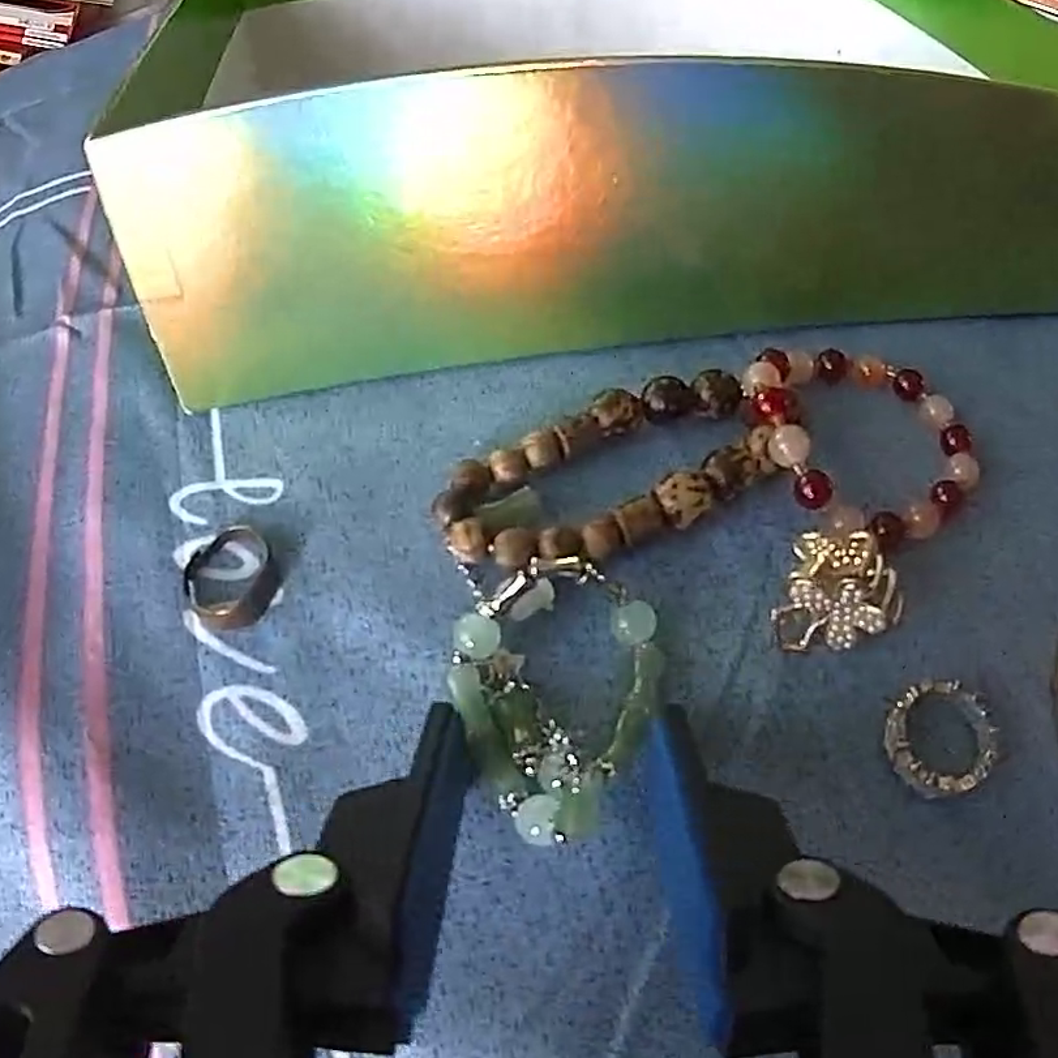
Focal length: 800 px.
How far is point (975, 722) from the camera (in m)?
0.130
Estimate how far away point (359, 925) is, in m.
0.072
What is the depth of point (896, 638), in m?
0.143
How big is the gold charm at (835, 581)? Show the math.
Physical size ≈ 2.1 cm
Endpoints: (834, 534), (837, 650)
Size in pixels = sqrt((837 - 834)^2 + (650 - 534)^2) = 116 px
